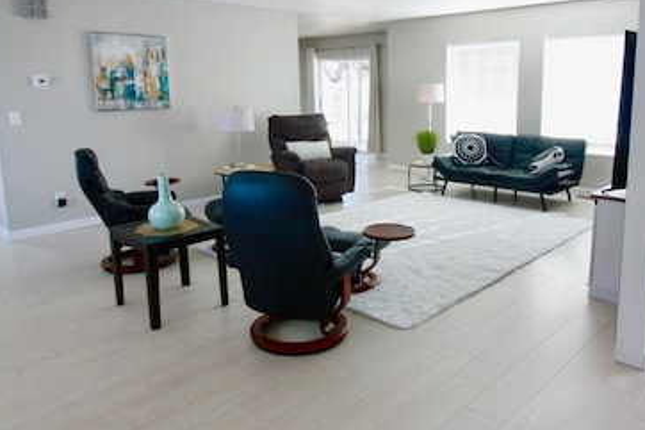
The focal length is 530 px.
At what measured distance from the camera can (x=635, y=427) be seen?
2147 millimetres

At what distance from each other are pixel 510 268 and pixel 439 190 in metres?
3.19

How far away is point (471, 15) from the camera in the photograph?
7.26 metres

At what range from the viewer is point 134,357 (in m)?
3.02

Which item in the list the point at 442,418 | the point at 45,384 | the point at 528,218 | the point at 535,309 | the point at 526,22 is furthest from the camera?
the point at 526,22

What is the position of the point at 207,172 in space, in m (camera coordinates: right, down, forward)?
(-1.39, -0.55, 6.78)

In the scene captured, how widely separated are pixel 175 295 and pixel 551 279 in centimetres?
273

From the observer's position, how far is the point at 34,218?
5.63 metres

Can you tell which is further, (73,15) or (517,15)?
(517,15)

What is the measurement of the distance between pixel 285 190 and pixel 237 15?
15.8 ft

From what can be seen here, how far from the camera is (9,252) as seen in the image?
5120 mm

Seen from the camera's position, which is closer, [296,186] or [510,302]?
[296,186]

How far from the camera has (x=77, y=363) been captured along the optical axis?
300 centimetres

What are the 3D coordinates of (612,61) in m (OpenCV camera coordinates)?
(3.60, -1.90, 6.08)

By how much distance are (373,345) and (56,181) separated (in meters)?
4.16

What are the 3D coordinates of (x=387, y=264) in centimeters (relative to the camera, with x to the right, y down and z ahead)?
(54, 39, 421)

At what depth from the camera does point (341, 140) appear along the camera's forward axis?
1077cm

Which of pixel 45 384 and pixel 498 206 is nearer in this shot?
pixel 45 384

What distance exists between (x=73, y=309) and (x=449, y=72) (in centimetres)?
611

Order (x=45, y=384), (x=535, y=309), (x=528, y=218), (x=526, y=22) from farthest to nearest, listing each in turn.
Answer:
1. (x=526, y=22)
2. (x=528, y=218)
3. (x=535, y=309)
4. (x=45, y=384)

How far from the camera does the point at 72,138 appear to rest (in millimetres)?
5722

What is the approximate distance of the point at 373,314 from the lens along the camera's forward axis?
334cm

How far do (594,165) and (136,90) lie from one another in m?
5.60
